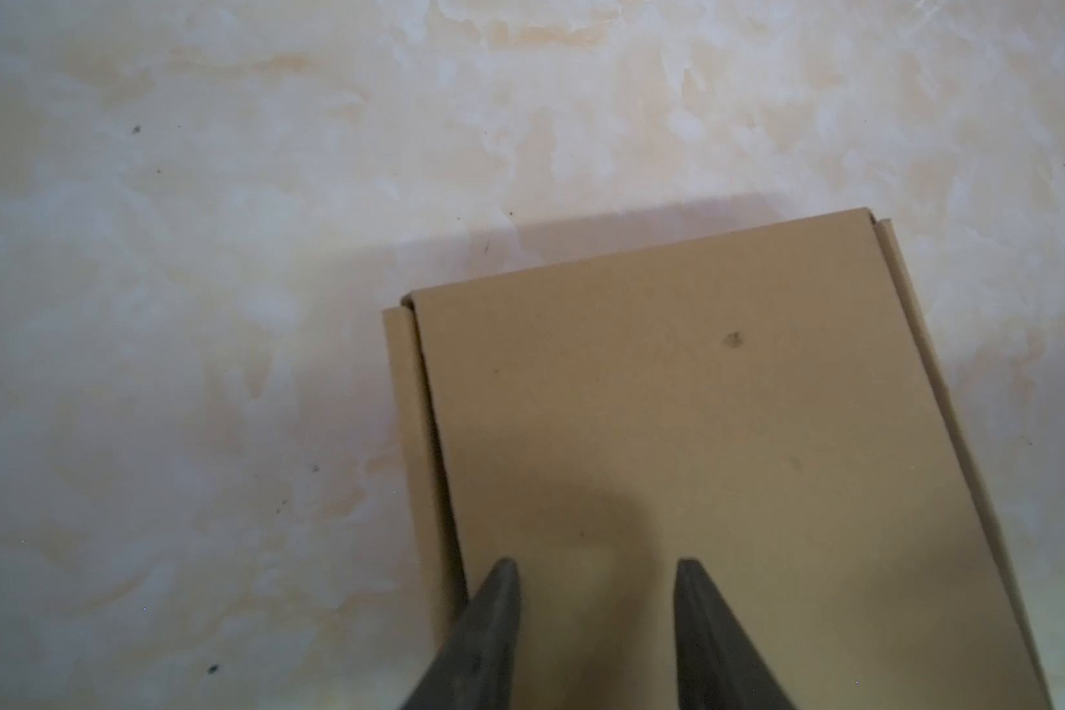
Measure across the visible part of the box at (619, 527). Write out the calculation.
Actual size ≈ 15.6 cm
Endpoints: (421, 564), (973, 463)
Apparent size = √((973 − 421)² + (564 − 463)²) = 561 px
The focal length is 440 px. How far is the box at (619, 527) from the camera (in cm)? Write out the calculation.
Distance from the camera = focal length × actual size ÷ apparent size = 440 × 15.6 ÷ 561 = 12.2 cm
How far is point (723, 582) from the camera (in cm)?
10.9
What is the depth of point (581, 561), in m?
0.104
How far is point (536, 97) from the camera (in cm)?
18.0
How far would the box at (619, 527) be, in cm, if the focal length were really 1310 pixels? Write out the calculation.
Distance from the camera = focal length × actual size ÷ apparent size = 1310 × 15.6 ÷ 561 = 36.4 cm
